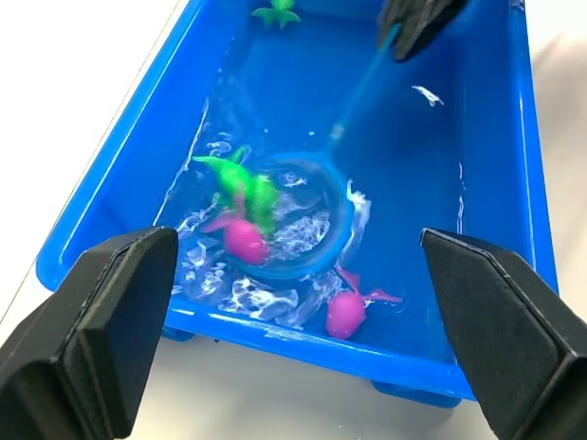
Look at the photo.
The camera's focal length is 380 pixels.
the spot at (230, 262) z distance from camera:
21 cm
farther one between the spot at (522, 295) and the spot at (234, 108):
The spot at (234, 108)
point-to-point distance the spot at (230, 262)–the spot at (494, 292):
16 cm
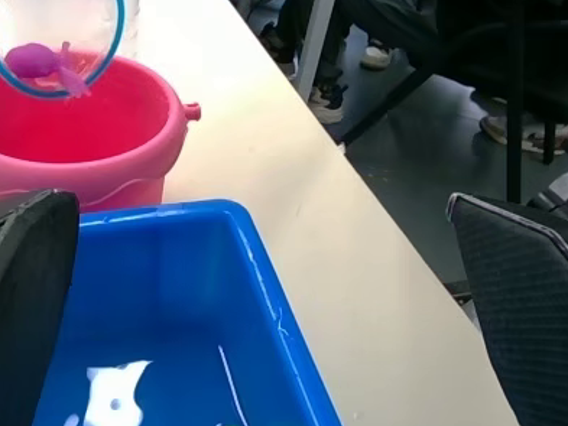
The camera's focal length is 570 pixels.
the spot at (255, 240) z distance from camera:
23 cm
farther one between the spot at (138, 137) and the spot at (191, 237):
The spot at (138, 137)
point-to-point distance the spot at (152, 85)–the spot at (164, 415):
15 cm
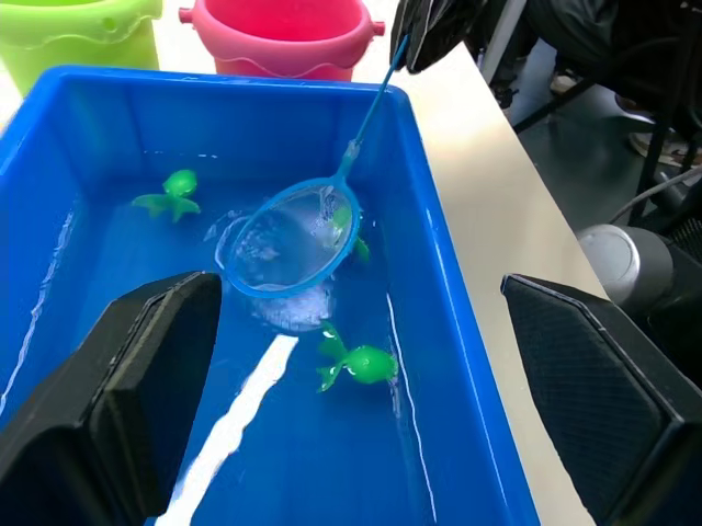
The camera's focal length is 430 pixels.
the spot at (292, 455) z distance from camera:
18 cm
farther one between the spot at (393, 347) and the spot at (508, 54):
The spot at (508, 54)
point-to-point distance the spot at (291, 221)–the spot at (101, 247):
10 cm
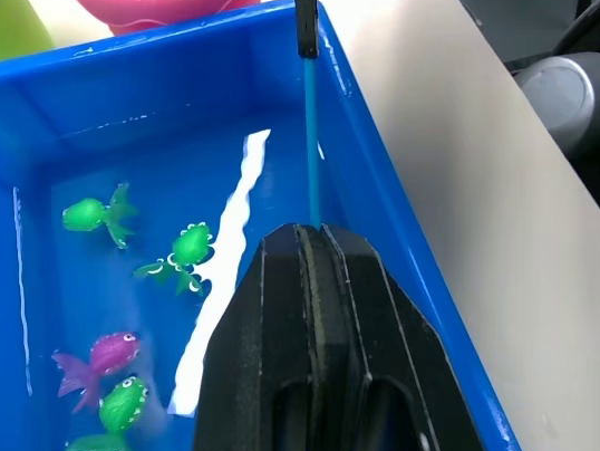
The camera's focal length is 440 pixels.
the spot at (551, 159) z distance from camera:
26 cm
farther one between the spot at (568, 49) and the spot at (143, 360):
The spot at (568, 49)
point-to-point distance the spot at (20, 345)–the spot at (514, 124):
30 cm
